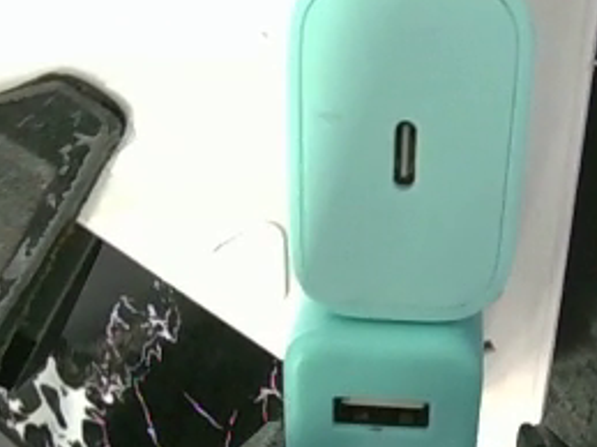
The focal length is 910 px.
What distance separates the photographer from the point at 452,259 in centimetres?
10.7

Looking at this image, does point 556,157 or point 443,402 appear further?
point 556,157

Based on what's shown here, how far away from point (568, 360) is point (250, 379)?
100mm

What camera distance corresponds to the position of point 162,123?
0.151m

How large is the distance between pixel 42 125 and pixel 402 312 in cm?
7.0

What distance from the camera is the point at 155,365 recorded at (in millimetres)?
281

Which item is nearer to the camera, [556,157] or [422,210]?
[422,210]

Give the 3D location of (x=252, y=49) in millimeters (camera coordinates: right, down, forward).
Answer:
(-7, -26, 143)

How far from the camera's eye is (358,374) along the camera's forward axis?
11.3cm

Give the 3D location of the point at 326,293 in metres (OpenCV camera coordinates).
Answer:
(0.004, 0.009, 0.113)

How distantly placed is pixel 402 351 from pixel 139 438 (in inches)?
8.15

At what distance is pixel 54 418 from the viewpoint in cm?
33.0

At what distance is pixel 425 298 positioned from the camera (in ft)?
0.362

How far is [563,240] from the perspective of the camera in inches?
5.87

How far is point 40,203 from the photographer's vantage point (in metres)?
0.153

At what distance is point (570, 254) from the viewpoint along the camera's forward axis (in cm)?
17.8

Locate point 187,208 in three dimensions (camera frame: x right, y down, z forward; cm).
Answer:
(-1.8, -0.2, 15.6)

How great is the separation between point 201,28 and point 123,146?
24 mm

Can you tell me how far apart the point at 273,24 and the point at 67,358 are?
201mm
